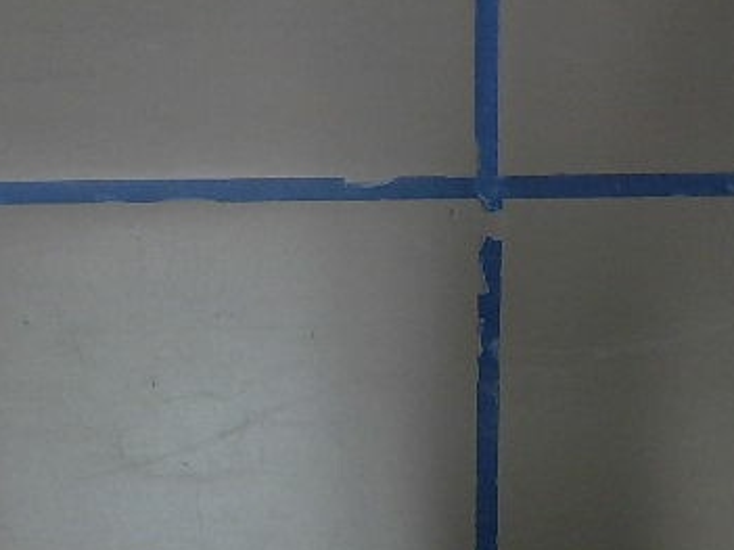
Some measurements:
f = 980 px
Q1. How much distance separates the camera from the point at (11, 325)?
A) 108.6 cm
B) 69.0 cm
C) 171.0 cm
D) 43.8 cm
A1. D

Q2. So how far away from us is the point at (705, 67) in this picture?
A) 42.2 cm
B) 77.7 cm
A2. A

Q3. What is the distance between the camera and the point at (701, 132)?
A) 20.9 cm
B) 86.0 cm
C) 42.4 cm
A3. C

